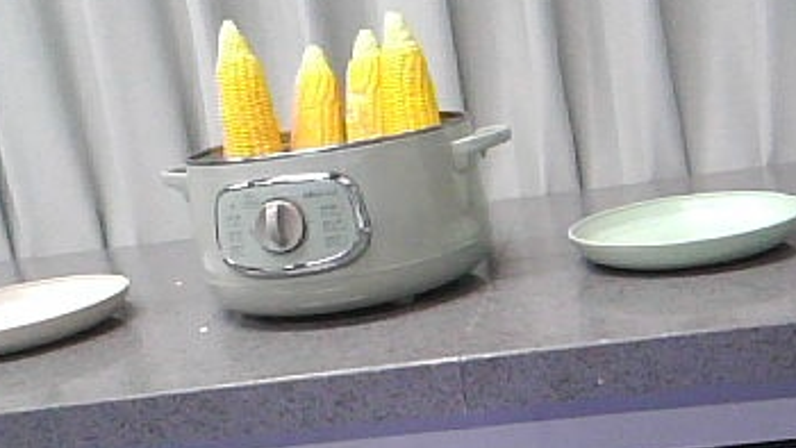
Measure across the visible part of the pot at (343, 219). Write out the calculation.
True span ≈ 23.6 cm
Edges: (197, 241), (485, 199)
Span in the image = √((485 - 197)² + (241 - 199)²) = 291 px
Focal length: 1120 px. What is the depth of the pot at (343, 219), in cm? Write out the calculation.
Depth = focal length · true span / span in the image = 1120 · 23.6 / 291 = 90.8 cm
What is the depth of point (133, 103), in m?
1.370
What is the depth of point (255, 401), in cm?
76.7
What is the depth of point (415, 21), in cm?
131.2
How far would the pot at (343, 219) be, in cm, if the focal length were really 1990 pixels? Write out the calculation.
Depth = focal length · true span / span in the image = 1990 · 23.6 / 291 = 161.4 cm
